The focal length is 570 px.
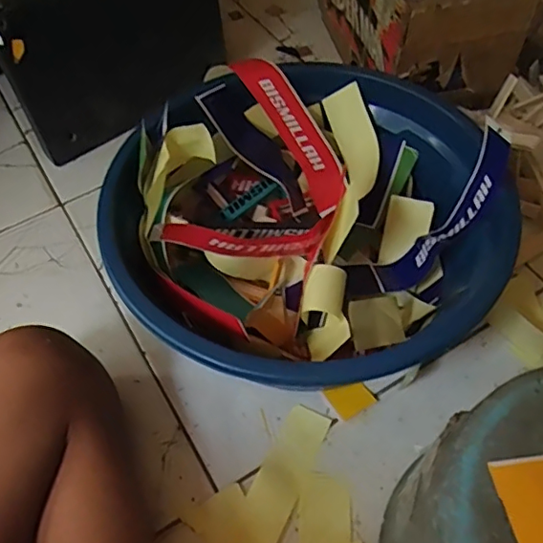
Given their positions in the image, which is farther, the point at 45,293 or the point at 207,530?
the point at 45,293

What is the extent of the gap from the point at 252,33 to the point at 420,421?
630 millimetres

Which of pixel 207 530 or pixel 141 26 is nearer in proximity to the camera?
pixel 207 530

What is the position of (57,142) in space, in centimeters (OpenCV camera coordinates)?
(-26.5, -15.9, 70.1)

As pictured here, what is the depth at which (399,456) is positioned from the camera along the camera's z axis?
0.498 meters

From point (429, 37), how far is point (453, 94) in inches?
3.65

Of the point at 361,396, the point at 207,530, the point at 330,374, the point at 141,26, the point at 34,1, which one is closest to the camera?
the point at 330,374

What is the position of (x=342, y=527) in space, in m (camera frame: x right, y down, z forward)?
(0.059, 0.212, 0.468)

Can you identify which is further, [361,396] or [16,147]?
[16,147]

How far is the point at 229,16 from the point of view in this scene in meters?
0.893

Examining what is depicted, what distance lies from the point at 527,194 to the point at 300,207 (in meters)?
0.259

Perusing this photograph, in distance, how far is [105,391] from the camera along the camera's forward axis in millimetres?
467

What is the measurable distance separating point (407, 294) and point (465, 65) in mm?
296

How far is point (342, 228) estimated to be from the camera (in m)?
0.480

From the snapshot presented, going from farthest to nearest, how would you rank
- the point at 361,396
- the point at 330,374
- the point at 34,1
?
the point at 34,1
the point at 361,396
the point at 330,374

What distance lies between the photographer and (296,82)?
0.600 meters

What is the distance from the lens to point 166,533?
46.6 centimetres

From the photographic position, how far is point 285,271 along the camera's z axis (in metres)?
0.545

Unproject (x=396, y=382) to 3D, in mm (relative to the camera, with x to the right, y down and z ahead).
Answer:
(119, 106, 539)

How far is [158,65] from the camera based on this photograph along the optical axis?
705 mm

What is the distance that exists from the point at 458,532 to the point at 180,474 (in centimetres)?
26.1

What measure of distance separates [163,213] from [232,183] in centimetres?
10.2

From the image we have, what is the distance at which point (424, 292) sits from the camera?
1.909 feet
